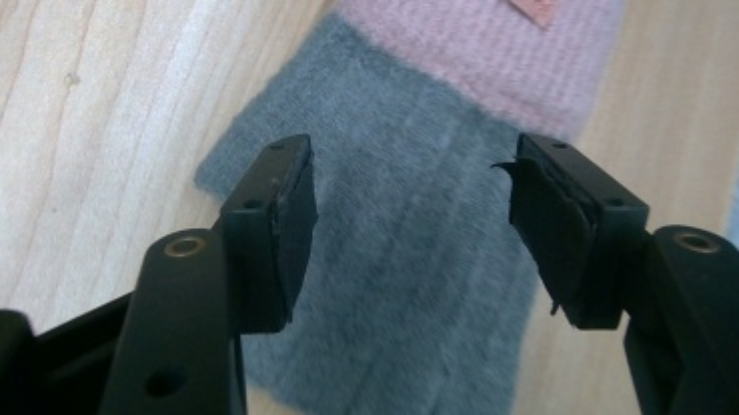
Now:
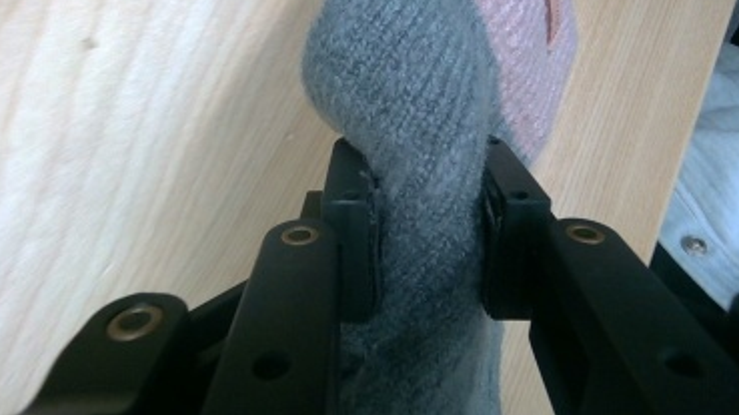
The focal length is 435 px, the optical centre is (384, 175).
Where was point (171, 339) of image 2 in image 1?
on the gripper
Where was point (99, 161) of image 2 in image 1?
[88, 207]
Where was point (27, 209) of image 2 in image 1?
[11, 267]
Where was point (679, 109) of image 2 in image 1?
[731, 97]
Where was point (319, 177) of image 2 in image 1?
hidden
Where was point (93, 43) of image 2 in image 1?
[76, 77]
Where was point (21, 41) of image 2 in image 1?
out of view
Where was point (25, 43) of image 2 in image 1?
[3, 83]
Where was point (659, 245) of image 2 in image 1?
hidden
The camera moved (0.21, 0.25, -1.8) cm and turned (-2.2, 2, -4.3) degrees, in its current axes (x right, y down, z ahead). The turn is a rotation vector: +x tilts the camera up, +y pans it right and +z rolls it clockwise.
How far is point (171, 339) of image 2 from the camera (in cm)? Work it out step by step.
In image 1: it moves with the camera, so can't triangulate
Depth by eye ≈ 5.6 cm
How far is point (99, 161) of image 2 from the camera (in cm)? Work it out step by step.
In image 1: (88, 207)
Lens distortion: small
Without the rotation = (88, 207) rotated by (2.2, -2, 4.3) degrees = (65, 167)
Shift in x = 65 − 99 = -34 px
Pixels from centre = 65 − 384 = -319 px
Depth = (focal length × move right − pixels from centre × move ahead) ÷ shift = (435 × 0.21 − (-319) × (-1.8)) ÷ (-34) = (91.35 − 574.2) ÷ (-34) = -482.85 ÷ (-34) = 14.2 cm
